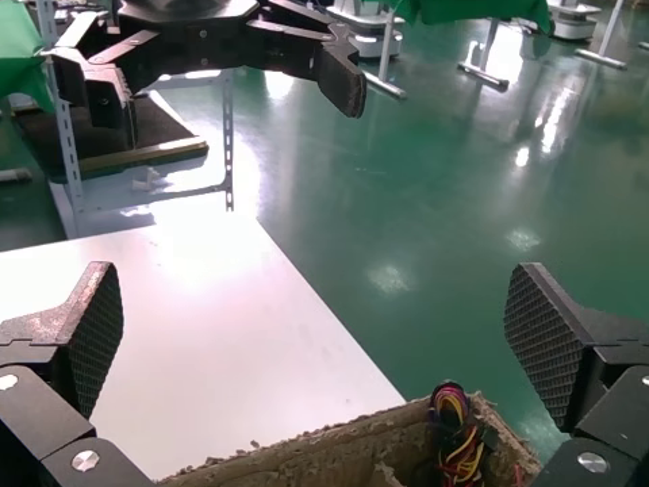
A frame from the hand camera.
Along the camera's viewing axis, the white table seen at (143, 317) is 869 mm out.
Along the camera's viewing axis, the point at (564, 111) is 3686 mm out.
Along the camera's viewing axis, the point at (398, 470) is 434 mm out.
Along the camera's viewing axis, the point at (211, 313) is 890 mm out.
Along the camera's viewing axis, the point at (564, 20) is 4956 mm out.
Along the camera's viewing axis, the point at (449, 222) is 2548 mm out.
